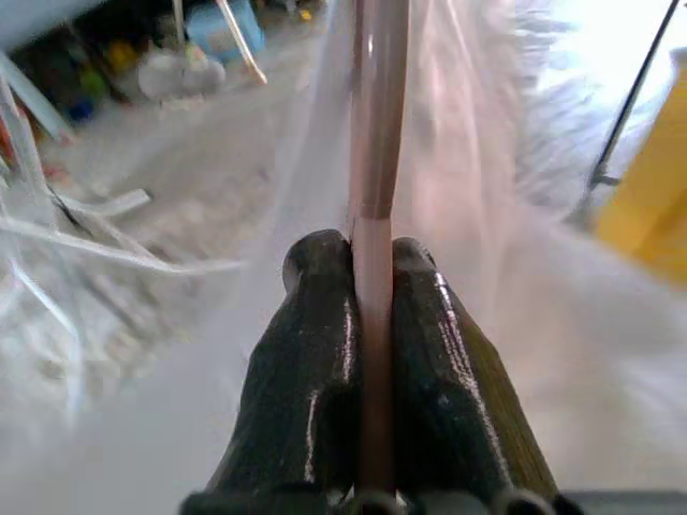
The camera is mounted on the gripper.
I'd like to know which is nearer the camera: the spot at pixel (579, 134) or the spot at pixel (377, 450). Tell me briefly.
The closer one is the spot at pixel (377, 450).
Find the distance between the spot at pixel (52, 399) and the camera. In cm, please. Tell me briefly.
101.6 cm from the camera.
Next: depth of the spot at pixel (32, 406) minus depth of the spot at pixel (397, 304). In cm, please. Tell me briefly.
Roughly 94.6 cm farther from the camera.
So which is further, the spot at pixel (377, 247) or the spot at pixel (161, 314)? Tell me briefly.
The spot at pixel (161, 314), I'd say.
